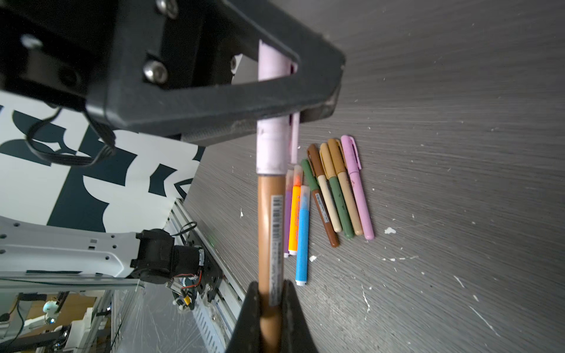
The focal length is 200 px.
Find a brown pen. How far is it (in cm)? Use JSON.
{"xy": [309, 175], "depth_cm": 31.0}
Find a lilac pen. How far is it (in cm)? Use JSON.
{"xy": [348, 142], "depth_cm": 28.0}
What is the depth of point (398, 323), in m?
0.193
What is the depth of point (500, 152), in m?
0.179
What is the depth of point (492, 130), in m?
0.187
